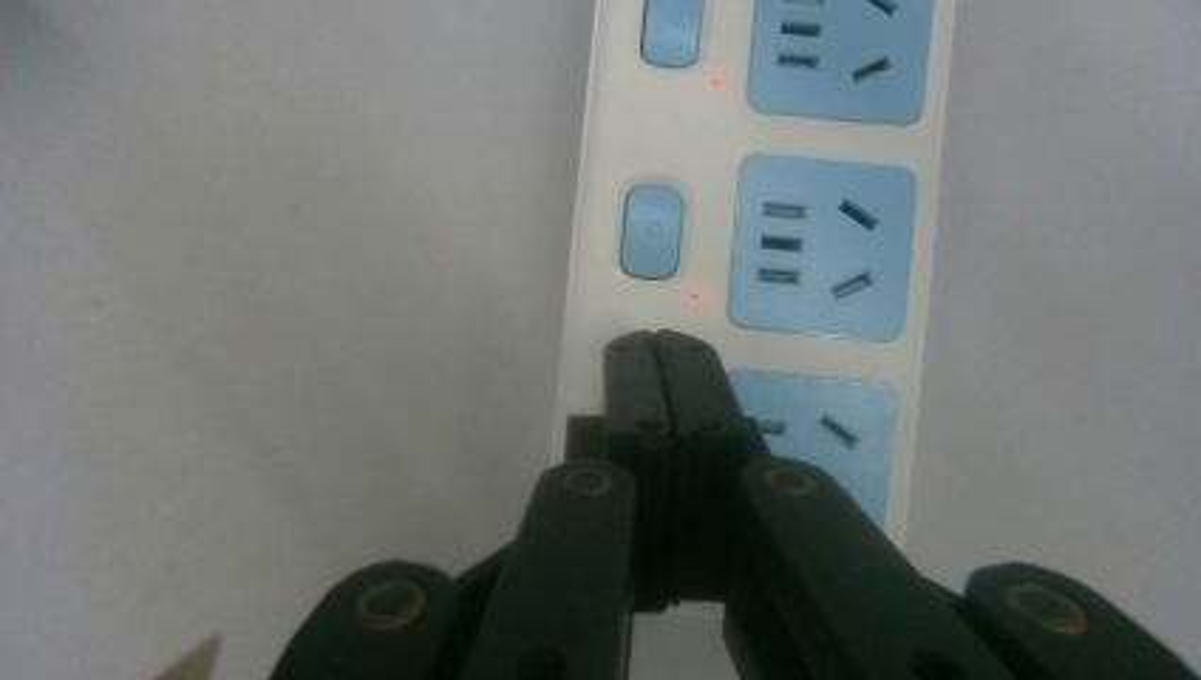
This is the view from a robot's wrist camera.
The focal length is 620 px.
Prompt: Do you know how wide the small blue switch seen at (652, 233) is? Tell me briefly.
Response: Just about 1.2cm.

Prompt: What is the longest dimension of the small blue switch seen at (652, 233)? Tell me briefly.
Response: close to 1.8cm

